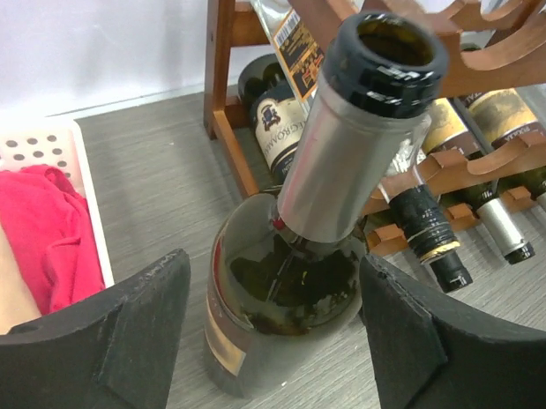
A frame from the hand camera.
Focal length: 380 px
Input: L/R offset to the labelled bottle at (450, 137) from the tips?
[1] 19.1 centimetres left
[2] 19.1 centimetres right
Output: 2
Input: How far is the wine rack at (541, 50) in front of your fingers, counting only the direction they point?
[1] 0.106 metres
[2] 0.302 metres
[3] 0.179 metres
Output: 1
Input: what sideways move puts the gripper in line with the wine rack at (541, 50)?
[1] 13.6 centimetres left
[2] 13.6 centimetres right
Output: 2
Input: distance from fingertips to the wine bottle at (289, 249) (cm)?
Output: 0.9 centimetres
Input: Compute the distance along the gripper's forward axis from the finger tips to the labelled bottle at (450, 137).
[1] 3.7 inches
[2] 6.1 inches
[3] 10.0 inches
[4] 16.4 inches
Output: 3
